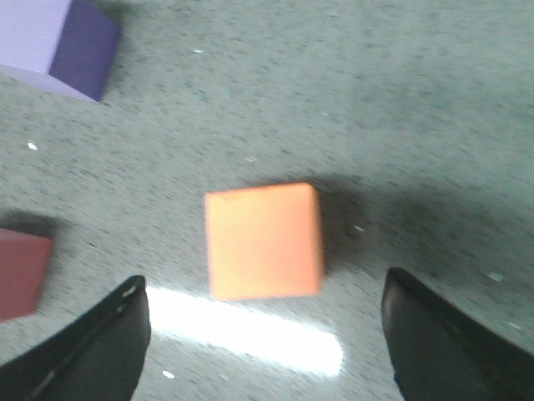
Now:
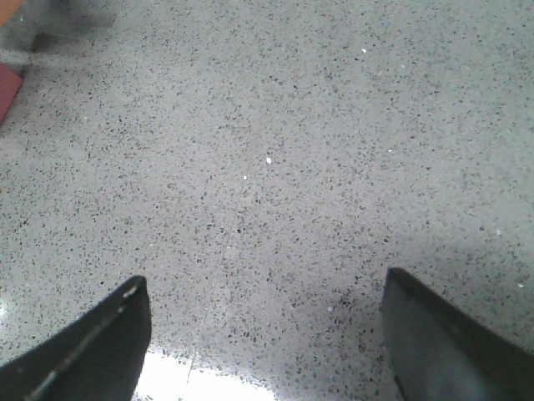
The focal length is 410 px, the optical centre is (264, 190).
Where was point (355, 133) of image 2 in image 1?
hidden
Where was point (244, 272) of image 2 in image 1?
out of view
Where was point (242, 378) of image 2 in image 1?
out of view
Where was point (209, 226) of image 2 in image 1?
out of view
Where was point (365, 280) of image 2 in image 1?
out of view
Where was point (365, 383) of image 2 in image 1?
out of view
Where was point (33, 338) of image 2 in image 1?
out of view
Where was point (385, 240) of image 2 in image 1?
out of view
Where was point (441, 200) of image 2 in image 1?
out of view
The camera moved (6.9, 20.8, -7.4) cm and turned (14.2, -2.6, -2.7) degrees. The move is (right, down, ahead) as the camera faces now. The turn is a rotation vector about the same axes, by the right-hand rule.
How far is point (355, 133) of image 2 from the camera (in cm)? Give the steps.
Same point in image 1: hidden, so can't triangulate
Estimated depth ≈ 28.9 cm
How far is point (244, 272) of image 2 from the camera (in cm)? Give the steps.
Same point in image 1: out of view, so can't triangulate
Estimated depth ≈ 27.1 cm
